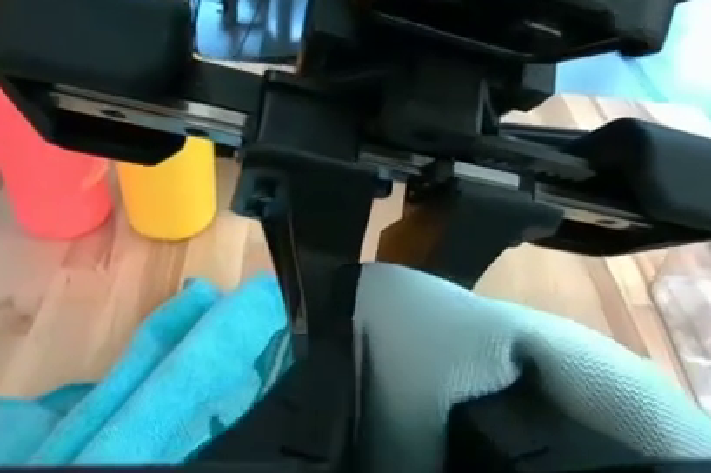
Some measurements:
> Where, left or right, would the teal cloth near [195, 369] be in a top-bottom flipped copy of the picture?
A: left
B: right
A
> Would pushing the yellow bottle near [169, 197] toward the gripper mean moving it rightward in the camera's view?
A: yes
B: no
A
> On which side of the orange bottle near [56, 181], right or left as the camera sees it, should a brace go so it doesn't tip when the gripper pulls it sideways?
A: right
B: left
A
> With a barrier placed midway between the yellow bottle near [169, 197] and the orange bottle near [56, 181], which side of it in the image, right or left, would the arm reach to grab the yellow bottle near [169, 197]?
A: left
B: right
B
